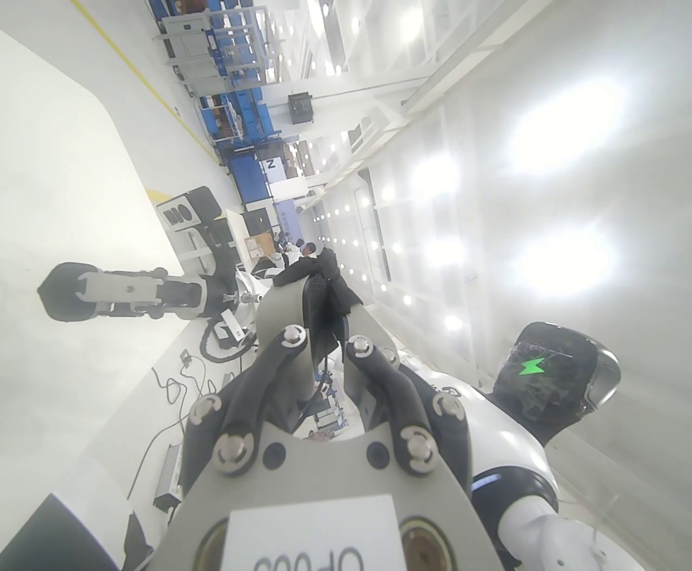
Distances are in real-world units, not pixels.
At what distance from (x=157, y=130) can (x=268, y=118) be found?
323.5 centimetres

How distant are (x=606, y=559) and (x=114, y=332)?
0.765 metres

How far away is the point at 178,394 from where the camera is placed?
1647mm

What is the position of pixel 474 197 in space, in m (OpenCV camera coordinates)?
(2.562, -1.557, 4.365)

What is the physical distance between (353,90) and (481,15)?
8.158 ft

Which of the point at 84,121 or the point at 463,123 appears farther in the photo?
the point at 463,123

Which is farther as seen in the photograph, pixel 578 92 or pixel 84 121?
pixel 578 92

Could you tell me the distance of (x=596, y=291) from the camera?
302.1 centimetres

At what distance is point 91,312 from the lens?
0.209 meters

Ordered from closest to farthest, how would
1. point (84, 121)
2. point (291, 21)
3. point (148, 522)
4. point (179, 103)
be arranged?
point (84, 121) < point (148, 522) < point (179, 103) < point (291, 21)

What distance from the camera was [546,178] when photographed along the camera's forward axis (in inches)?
129.72

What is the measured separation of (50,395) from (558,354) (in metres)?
0.854

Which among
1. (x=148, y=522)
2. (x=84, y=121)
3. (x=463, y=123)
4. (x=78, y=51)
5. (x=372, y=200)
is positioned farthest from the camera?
(x=372, y=200)

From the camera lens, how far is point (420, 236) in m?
5.776

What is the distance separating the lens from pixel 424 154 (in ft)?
17.102

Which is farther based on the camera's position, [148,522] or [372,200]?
[372,200]

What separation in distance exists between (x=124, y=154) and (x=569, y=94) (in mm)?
4579

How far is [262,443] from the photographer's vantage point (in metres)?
0.062

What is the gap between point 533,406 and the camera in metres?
0.505

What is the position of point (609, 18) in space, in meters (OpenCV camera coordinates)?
(2.938, -2.813, 2.554)

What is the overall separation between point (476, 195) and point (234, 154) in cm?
529.8

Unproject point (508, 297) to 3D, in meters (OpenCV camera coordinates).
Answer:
(2.967, 0.236, 4.074)

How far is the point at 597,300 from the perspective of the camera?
301.8 centimetres
